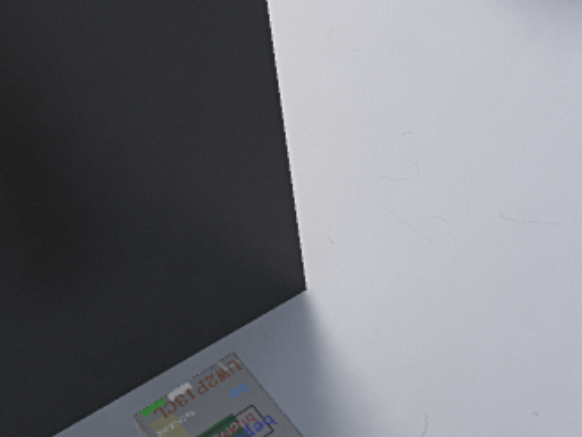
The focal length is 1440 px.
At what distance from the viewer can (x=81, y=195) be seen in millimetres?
468

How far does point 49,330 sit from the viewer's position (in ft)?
1.667

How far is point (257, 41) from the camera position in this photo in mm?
465

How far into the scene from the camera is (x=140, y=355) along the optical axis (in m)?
0.551

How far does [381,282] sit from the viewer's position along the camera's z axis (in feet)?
1.917

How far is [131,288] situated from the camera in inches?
20.38

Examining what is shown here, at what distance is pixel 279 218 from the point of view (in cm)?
54.0

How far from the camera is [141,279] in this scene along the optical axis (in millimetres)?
518

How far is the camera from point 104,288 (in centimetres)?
50.9
